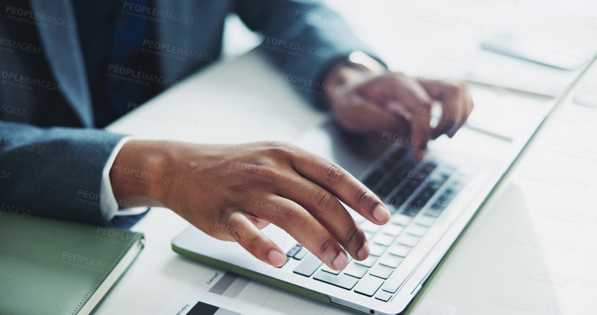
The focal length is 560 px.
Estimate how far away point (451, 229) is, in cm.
48.9
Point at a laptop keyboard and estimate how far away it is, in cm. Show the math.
Location: (397, 232)
Edge pixels: (338, 286), (440, 164)
Size in pixels = sqrt((440 - 338)**2 + (286 - 164)**2) = 159 px
Real size ~ 14.6 cm
Depth = focal length * real size / size in pixels = 560 * 14.6 / 159 = 51.4 cm
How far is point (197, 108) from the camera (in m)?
0.725
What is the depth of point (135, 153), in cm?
54.2
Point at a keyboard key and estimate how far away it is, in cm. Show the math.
Location: (337, 279)
Edge pixels: (313, 275), (356, 283)
Size in pixels = sqrt((356 - 313)**2 + (283 - 275)**2) = 44 px
Real size ~ 3.5 cm
Depth = focal length * real size / size in pixels = 560 * 3.5 / 44 = 44.5 cm
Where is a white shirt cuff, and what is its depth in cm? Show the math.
Location: (108, 192)
Edge pixels: (113, 217), (120, 139)
Size in pixels = sqrt((120 - 113)**2 + (217 - 139)**2) = 78 px
Real size ~ 7.4 cm
Depth = focal length * real size / size in pixels = 560 * 7.4 / 78 = 53.1 cm
